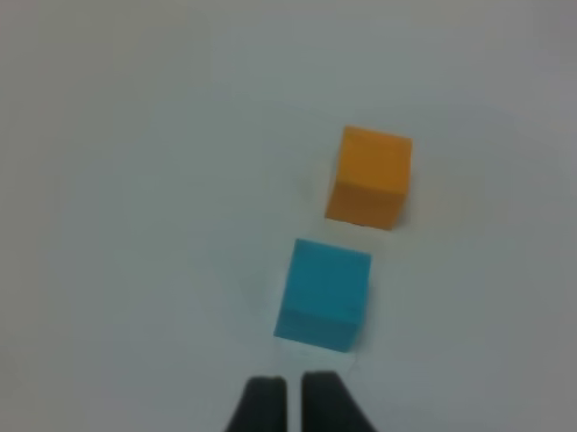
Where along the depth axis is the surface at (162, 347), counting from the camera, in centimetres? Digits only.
35.5

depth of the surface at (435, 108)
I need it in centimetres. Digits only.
48.3

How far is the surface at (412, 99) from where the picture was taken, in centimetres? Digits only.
48.5

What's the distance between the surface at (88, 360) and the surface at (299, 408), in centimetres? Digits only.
26.3

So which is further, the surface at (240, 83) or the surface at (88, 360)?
surface at (240, 83)

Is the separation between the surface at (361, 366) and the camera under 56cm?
Yes

